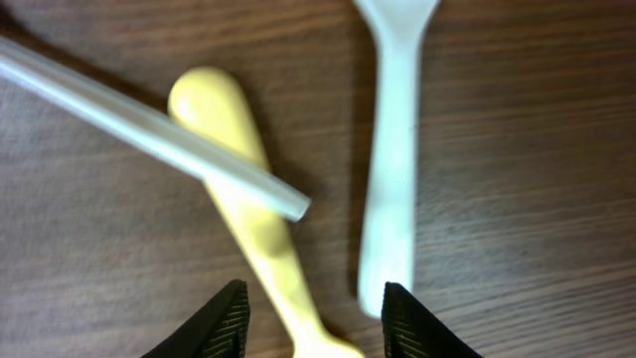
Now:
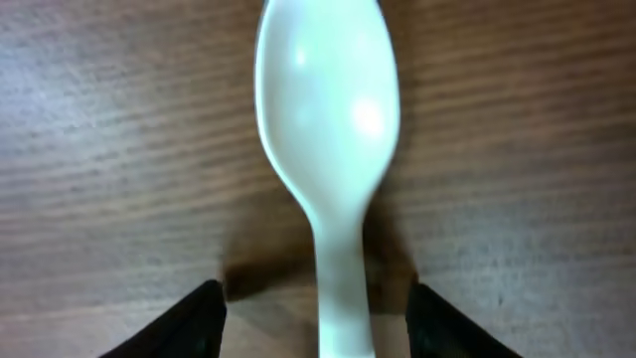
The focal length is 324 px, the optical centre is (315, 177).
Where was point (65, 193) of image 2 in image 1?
[128, 20]
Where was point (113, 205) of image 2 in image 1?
[179, 36]
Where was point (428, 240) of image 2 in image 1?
[454, 82]
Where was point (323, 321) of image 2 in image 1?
[376, 143]
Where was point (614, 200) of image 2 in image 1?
[583, 53]
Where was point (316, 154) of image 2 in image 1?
out of view
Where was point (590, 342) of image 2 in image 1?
[559, 176]
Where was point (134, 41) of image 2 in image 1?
out of view
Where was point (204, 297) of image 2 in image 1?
on the gripper
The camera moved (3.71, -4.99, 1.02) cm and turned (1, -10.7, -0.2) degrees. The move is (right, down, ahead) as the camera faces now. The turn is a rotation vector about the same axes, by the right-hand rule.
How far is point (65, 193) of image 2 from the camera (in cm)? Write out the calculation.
Same point in image 1: (128, 20)
Lens distortion: small
With the camera's turn undone = (128, 20) rotated by (-1, 10.7, 0.2) degrees = (203, 39)
Parallax in y = 39 - 193 = -154 px
Pixels from centre = 39 - 177 = -138 px
Depth = (focal length * move down - pixels from centre * move ahead) / parallax = (324 * (-4.99) - (-138) * 1.02) / (-154) = (-1616.76 - (-140.76)) / (-154) = -1476 / (-154) = 9.6 cm
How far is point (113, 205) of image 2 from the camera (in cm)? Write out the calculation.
Same point in image 1: (179, 36)
Lens distortion: small
With the camera's turn undone = (179, 36) rotated by (-1, 10.7, 0.2) degrees = (247, 50)
Parallax in y = 50 - 205 = -155 px
Pixels from centre = 50 - 177 = -127 px
Depth = (focal length * move down - pixels from centre * move ahead) / parallax = (324 * (-4.99) - (-127) * 1.02) / (-155) = (-1616.76 - (-129.54)) / (-155) = -1487.22 / (-155) = 9.6 cm
